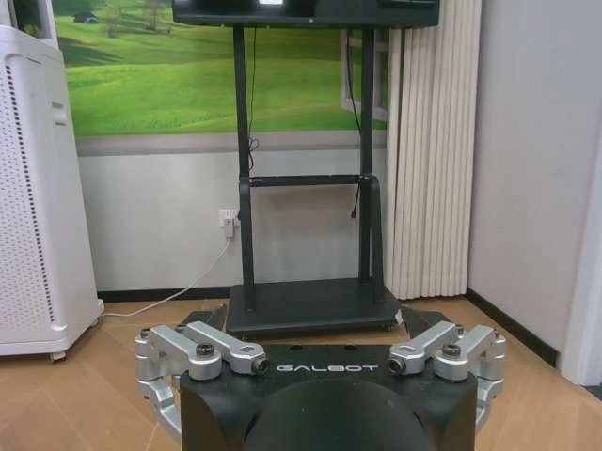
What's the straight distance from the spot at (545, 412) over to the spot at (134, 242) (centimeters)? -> 165.1 centimeters
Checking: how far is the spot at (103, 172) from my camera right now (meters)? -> 1.618 meters
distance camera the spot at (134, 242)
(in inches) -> 66.9 inches
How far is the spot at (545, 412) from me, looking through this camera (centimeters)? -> 101.0 centimeters
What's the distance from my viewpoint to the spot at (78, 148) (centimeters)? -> 158.5 centimeters
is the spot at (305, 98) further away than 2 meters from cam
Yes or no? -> no
